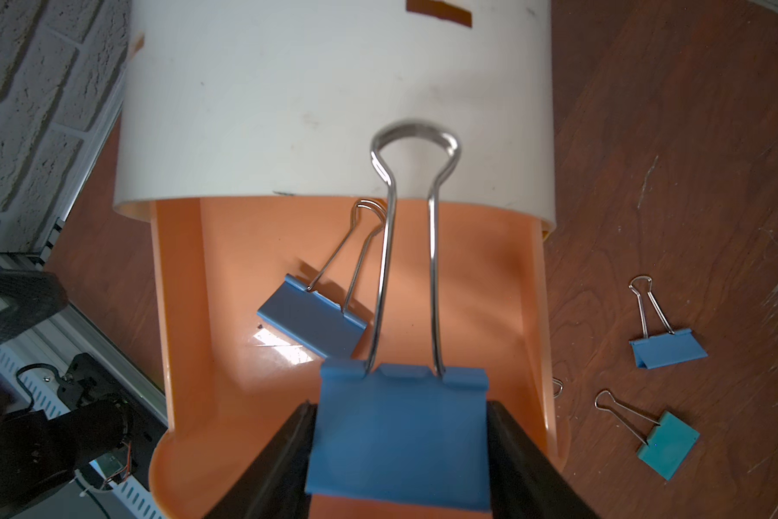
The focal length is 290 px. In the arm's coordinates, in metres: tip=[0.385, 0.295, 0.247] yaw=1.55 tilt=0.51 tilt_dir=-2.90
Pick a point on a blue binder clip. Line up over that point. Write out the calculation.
Blue binder clip: at (399, 447)
Where the gripper would land: (404, 421)
Gap right in the picture ≈ 0.001 m
Gap up in the picture ≈ 0.001 m
Picture right, in the arm's axes = (cos(yaw), sin(yaw)) = (cos(1.55), sin(1.55)) = (0.021, 1.000)
Picture up, in the arm's axes = (-sin(yaw), cos(yaw)) = (-1.000, 0.021)
Move = gap right × picture right + gap up × picture up = 0.001 × (0.021, 1.000) + 0.001 × (-1.000, 0.021) = (-0.001, 0.001) m
Goal = tip + move = (0.385, 0.295) + (-0.001, 0.001) = (0.384, 0.296) m
Length of the move = √((-0.001)² + 0.001²) = 0.001 m
Lined up already (within 0.02 m)? 0.001 < 0.02, so yes
